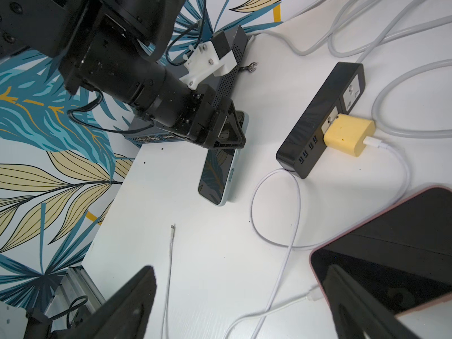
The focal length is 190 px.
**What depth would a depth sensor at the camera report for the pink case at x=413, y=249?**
approximately 17.4 centimeters

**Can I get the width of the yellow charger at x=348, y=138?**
approximately 4.3 centimeters

